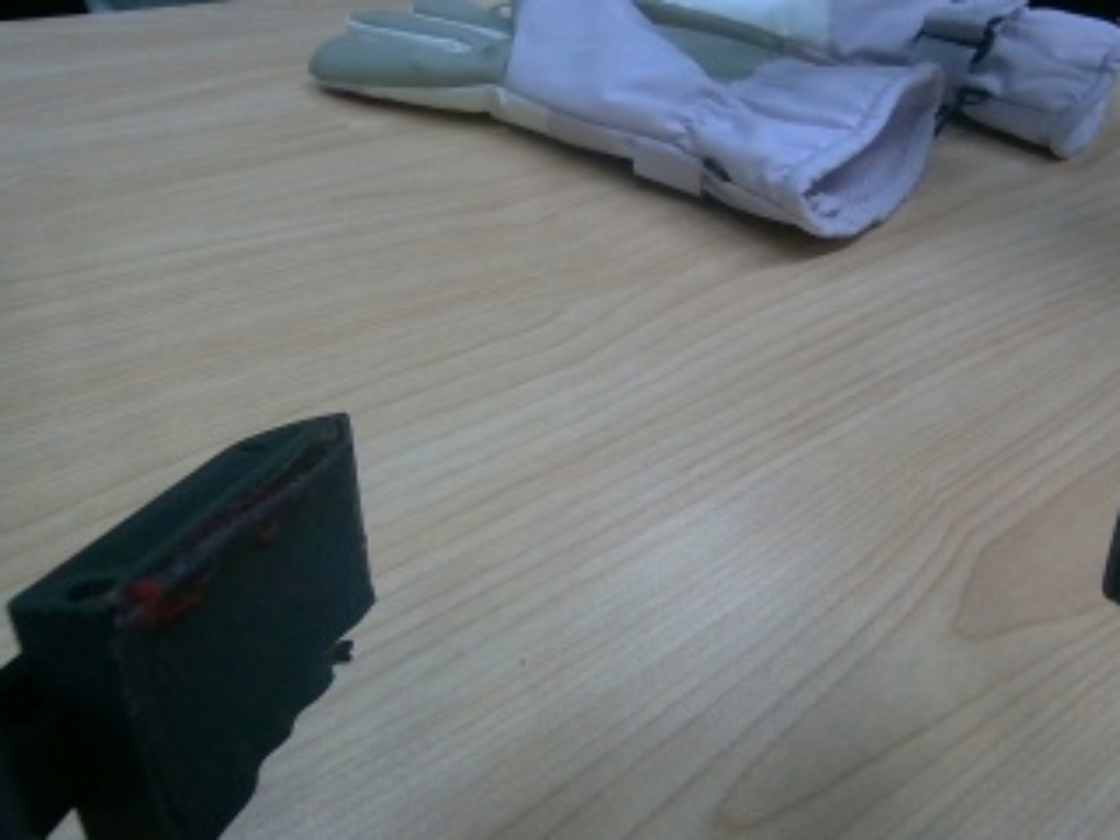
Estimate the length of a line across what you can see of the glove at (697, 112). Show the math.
Real size ~ 23.8 cm
Edge pixels: (339, 35), (921, 161)
Size in pixels = sqrt((921 - 339)**2 + (161 - 35)**2) = 595 px
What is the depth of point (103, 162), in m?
0.262
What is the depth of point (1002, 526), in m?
0.166
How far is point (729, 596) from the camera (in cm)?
14.8
